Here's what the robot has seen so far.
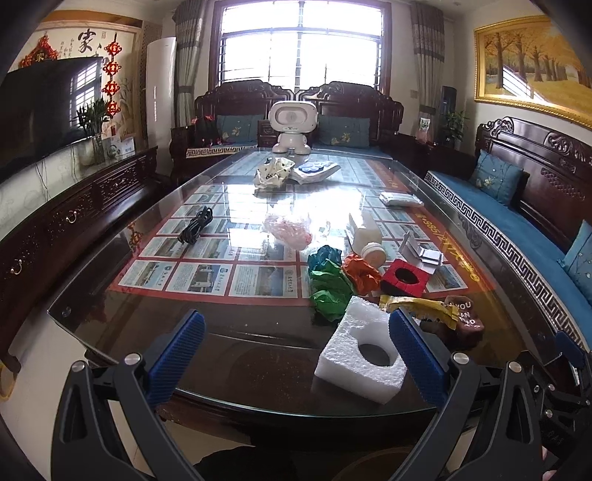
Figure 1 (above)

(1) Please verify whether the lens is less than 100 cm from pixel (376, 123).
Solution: Nope
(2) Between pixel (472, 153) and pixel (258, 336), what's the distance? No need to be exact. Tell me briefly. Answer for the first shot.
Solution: roughly 233 cm
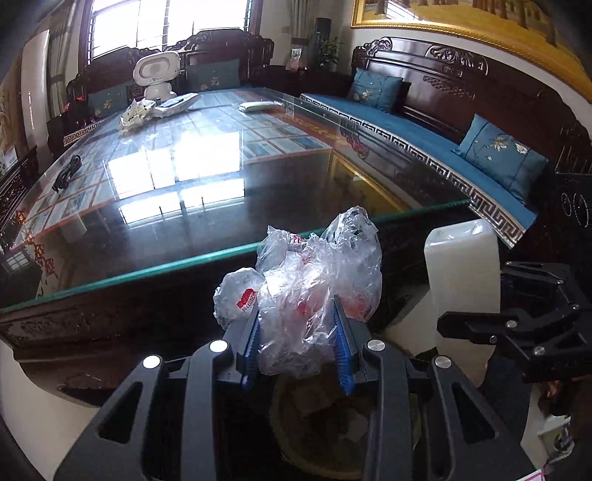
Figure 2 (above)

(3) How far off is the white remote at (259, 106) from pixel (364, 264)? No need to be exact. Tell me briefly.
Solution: The distance is about 64 cm.
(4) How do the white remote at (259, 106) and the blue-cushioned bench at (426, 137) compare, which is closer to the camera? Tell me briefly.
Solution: That's the white remote.
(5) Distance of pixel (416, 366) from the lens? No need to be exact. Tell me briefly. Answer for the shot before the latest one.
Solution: About 8 cm.
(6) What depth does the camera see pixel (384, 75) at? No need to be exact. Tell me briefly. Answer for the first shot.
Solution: Maybe 177 cm.
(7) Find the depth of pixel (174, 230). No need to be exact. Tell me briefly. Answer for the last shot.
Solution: The depth is 20 cm.
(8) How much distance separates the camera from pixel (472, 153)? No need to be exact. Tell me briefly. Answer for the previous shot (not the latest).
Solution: Roughly 153 cm from the viewpoint.
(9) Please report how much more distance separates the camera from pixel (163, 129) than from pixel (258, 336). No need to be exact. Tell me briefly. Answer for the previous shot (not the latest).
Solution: By about 165 cm.
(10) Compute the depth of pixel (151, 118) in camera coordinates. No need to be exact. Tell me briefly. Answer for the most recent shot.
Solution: 55 cm from the camera.
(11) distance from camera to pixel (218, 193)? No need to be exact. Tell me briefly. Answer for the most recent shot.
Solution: 25 cm.
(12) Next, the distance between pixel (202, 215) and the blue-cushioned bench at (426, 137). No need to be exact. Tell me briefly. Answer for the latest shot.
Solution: That's roughly 128 cm.
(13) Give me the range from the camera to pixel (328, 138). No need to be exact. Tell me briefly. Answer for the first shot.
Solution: 200 cm, roughly.
